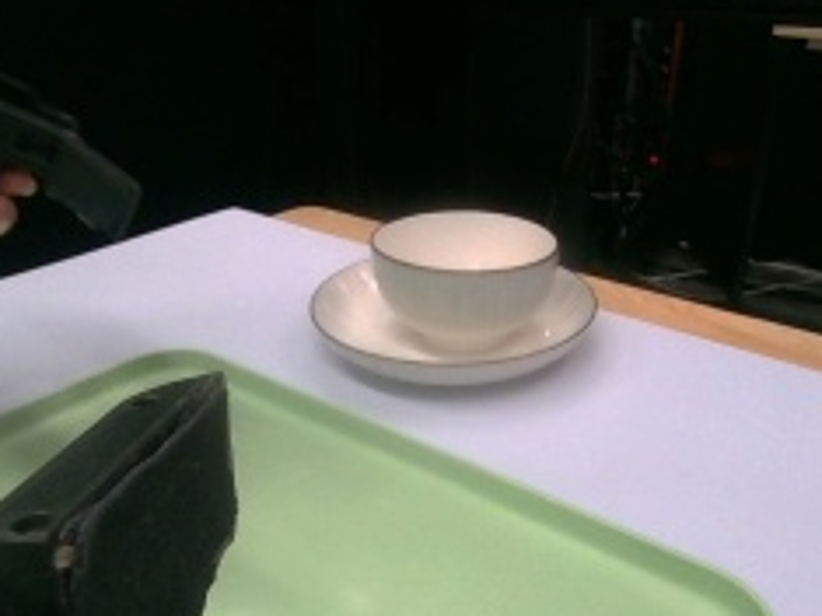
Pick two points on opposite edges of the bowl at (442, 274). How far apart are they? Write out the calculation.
Actual size ≈ 9.9 cm
Opposite edges: (379, 281), (550, 281)
Apparent size = 550 − 379 = 171 px
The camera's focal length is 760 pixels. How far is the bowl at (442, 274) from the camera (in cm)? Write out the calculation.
Distance from the camera = focal length × actual size ÷ apparent size = 760 × 9.9 ÷ 171 = 44.0 cm
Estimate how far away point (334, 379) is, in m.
0.460
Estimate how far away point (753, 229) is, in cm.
218.8
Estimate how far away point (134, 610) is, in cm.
6.9
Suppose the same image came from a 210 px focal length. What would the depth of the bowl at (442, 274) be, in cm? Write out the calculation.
Distance from the camera = focal length × actual size ÷ apparent size = 210 × 9.9 ÷ 171 = 12.2 cm
